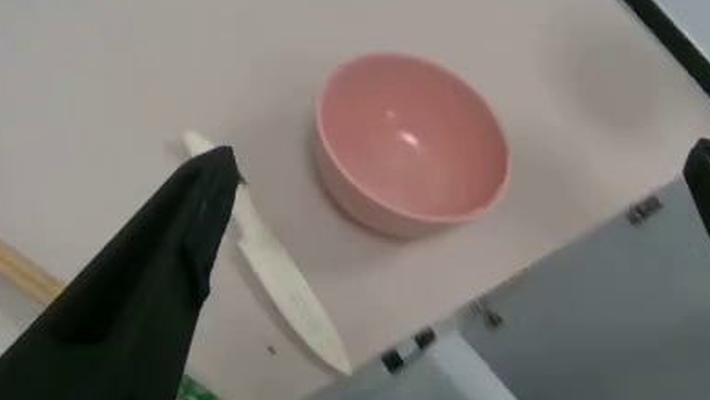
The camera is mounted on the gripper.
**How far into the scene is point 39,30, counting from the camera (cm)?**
I'd say 45.5 cm.

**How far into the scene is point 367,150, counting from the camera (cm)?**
I'd say 47.0 cm.

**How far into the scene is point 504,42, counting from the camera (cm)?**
I'd say 62.7 cm.

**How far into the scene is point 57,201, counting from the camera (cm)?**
I'd say 39.0 cm.

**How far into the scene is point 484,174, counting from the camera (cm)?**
I'd say 44.5 cm.

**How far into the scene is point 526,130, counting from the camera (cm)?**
I'd say 56.4 cm.

